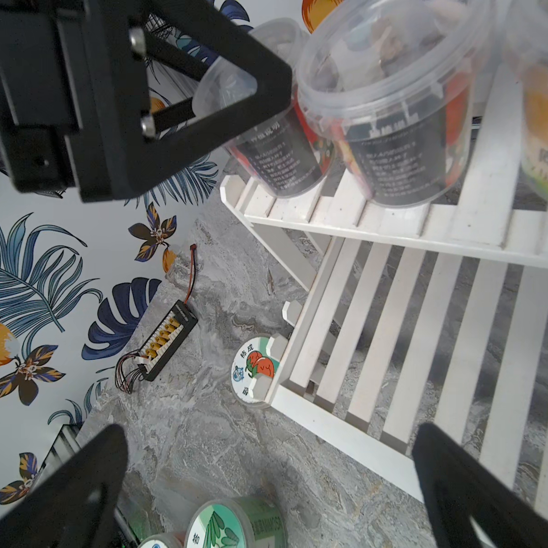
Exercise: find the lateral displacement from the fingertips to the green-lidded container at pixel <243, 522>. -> 3.3 cm to the left.
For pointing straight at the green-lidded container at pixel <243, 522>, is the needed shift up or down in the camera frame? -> Down.
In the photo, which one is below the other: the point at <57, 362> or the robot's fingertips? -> The robot's fingertips.
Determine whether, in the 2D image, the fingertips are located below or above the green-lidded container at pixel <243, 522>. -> Above.
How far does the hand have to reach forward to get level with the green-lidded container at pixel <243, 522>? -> 11.1 cm.
